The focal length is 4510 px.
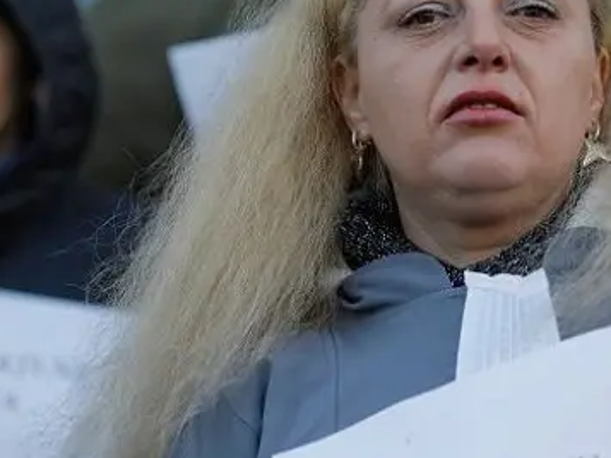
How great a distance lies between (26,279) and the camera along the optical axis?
5.97 metres

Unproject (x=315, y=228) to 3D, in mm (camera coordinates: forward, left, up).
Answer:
(4664, -11, 1)

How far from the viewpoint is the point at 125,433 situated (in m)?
4.61

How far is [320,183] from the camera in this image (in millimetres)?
4735

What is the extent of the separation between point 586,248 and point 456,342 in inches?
6.7

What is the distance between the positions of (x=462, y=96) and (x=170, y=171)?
2.90 feet

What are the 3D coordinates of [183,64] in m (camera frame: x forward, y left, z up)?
(5.91, 0.16, 0.22)

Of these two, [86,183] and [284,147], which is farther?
[86,183]

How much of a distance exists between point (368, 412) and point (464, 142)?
0.32 m

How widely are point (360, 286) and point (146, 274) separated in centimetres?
49

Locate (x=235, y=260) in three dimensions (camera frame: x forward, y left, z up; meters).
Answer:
(4.63, 0.07, -0.03)

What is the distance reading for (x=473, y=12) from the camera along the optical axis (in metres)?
4.45

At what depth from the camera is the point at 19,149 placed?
6.22 metres

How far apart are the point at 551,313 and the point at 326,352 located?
0.88ft

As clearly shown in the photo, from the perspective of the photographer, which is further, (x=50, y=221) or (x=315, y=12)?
(x=50, y=221)

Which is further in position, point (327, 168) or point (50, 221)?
point (50, 221)

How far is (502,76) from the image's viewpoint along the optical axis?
4.39 meters

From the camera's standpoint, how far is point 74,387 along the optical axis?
208 inches

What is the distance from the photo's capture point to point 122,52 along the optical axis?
674 cm

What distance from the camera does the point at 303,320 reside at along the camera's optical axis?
4522mm

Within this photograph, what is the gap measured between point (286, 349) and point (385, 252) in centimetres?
20
